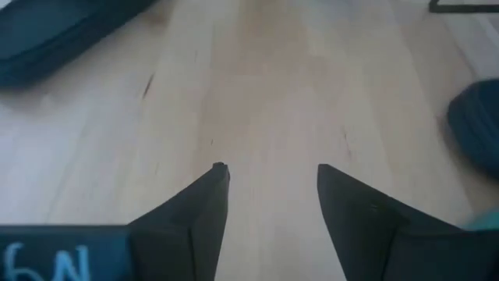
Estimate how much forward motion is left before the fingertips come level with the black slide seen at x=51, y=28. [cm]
12.7
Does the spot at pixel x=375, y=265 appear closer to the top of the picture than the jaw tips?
No
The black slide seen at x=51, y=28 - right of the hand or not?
No
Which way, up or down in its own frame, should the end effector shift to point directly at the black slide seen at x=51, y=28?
up
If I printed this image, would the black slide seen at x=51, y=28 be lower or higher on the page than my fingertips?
Higher
